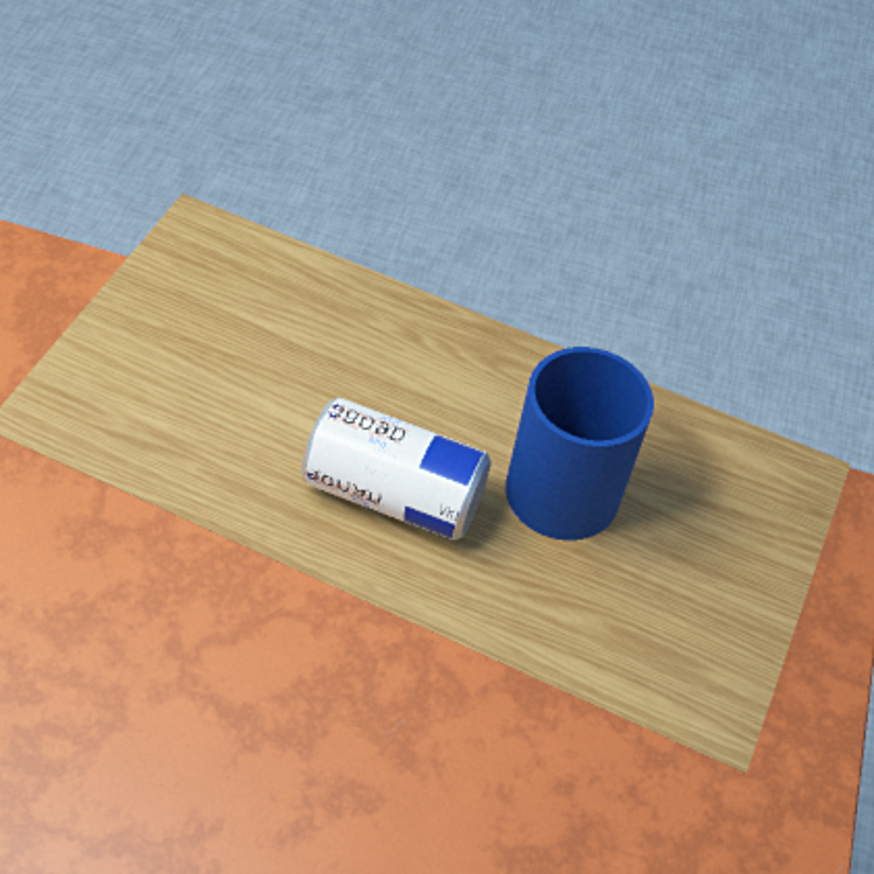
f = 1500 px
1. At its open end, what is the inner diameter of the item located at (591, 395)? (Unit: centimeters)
7.8 centimeters
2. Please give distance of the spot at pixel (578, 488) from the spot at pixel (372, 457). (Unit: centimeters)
14.3 centimeters
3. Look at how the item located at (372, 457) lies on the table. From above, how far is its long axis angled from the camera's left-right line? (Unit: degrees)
21°
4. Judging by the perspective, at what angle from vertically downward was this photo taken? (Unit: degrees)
38°
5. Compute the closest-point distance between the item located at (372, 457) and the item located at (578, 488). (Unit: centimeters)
1.6 centimeters
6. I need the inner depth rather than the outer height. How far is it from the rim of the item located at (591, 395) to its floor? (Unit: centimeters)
11.2 centimeters
